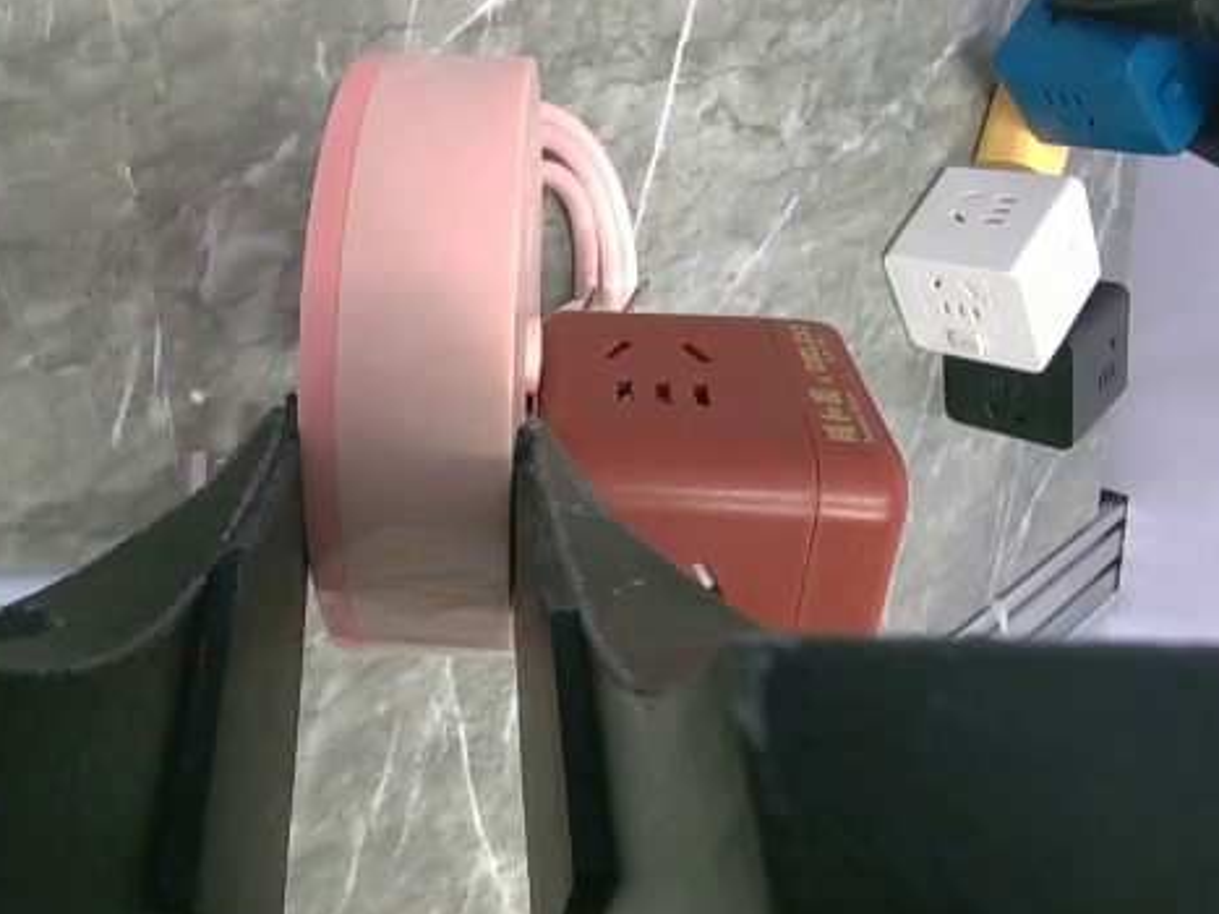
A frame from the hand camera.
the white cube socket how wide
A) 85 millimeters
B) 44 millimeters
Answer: A
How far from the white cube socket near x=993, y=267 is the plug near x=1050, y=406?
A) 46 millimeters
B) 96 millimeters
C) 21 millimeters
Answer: B
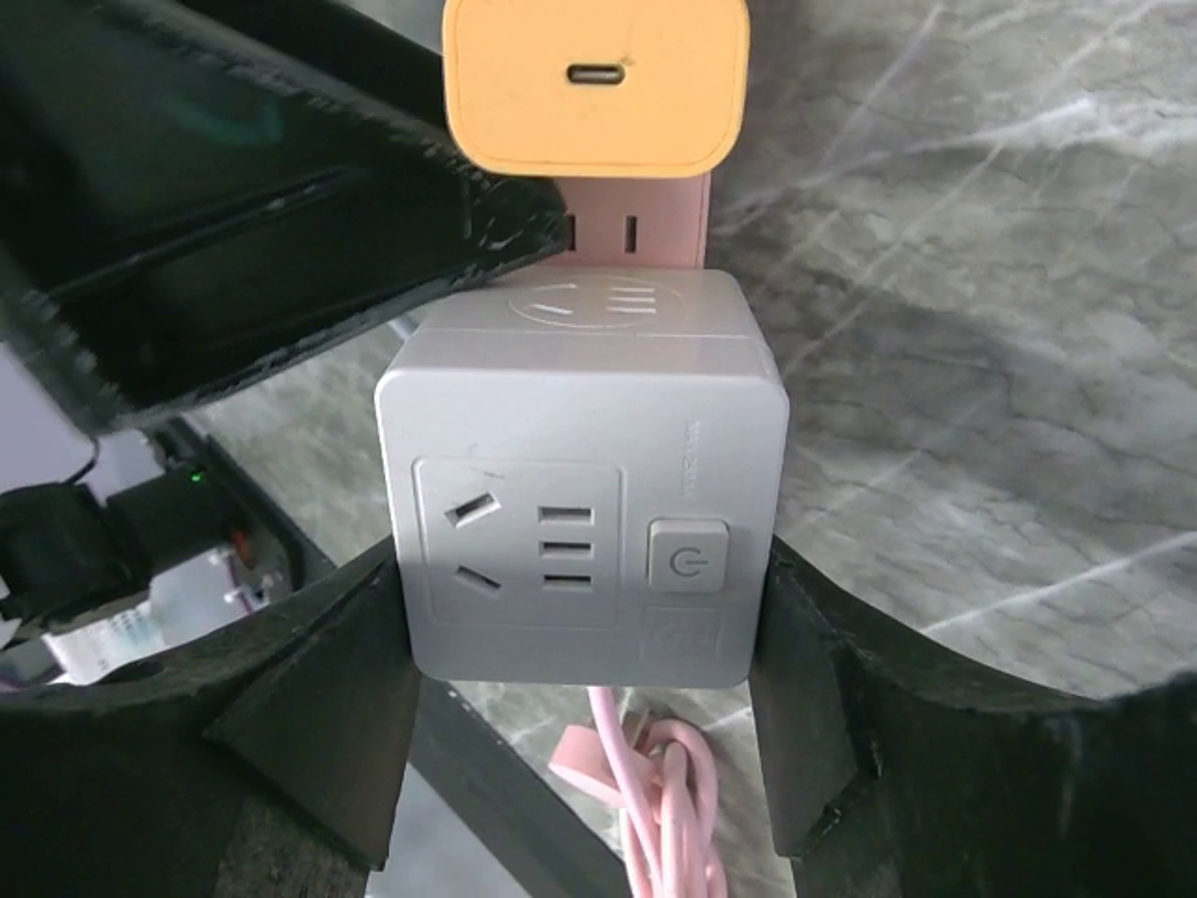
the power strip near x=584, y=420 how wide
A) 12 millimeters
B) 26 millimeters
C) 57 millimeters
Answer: C
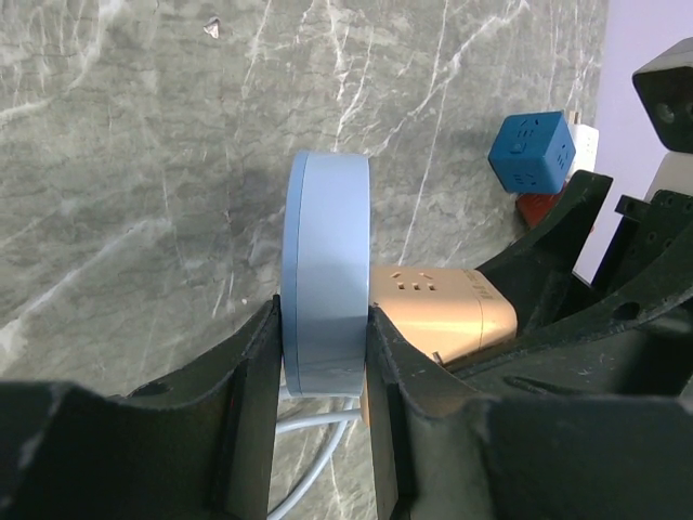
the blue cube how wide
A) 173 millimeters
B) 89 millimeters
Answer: B
